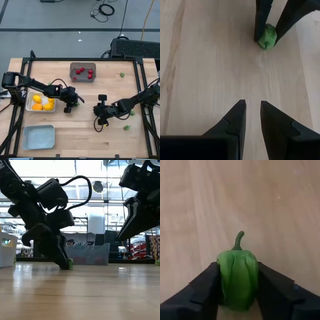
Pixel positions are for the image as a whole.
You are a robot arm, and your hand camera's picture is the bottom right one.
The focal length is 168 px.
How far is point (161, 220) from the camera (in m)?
0.121
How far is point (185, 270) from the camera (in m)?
0.110
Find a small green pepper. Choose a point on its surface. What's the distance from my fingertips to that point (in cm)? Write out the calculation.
Where the fingertips would meet: at (237, 273), depth ≈ 11.0 cm
Small green pepper: at (237, 277), depth ≈ 9.2 cm
Forward = object depth − fingertip depth = 9.2 − 11.0 = -1.8 cm
Right of the fingertips ≈ -0.2 cm
Down from the fingertips ≈ 0.0 cm
Total distance = √(forward² + right² + down²) = √((-1.8)² + (-0.2)² + 0.0²) = 1.8 cm
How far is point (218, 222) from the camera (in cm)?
12.0
